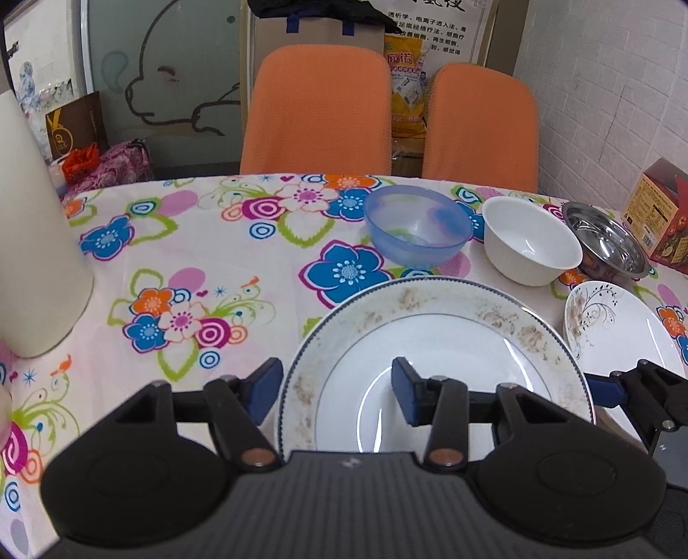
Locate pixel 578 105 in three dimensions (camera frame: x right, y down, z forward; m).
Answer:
(0.702, -0.565, 0.702)

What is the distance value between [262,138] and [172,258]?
0.56 metres

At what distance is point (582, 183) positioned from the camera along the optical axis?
0.76m

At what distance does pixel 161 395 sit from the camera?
0.08m

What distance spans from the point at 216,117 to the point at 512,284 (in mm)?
1339

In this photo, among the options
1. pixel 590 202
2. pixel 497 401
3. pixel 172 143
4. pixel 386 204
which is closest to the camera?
pixel 497 401

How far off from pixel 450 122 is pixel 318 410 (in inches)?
32.18

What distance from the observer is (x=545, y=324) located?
0.17 meters

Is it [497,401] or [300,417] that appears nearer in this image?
[497,401]

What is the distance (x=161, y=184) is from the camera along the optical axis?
1.193ft

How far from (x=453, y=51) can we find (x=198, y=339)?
133.1 cm

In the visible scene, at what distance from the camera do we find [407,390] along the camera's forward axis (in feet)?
0.41

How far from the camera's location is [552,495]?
0.04 metres

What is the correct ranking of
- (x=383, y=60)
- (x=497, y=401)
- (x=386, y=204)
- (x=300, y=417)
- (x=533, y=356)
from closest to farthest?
(x=497, y=401) < (x=300, y=417) < (x=533, y=356) < (x=386, y=204) < (x=383, y=60)

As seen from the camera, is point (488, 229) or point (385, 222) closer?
point (488, 229)

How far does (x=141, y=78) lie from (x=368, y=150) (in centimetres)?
110.9

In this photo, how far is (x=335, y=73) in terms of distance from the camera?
648 mm

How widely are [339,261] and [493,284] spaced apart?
14.8cm

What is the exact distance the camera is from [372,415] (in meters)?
0.15

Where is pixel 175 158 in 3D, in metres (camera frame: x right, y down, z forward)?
(-0.826, -0.587, 1.219)

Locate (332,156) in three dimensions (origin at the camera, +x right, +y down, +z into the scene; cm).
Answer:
(-5.8, -31.9, 74.5)

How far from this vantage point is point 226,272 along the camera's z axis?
264 mm

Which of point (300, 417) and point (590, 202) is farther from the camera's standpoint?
point (590, 202)
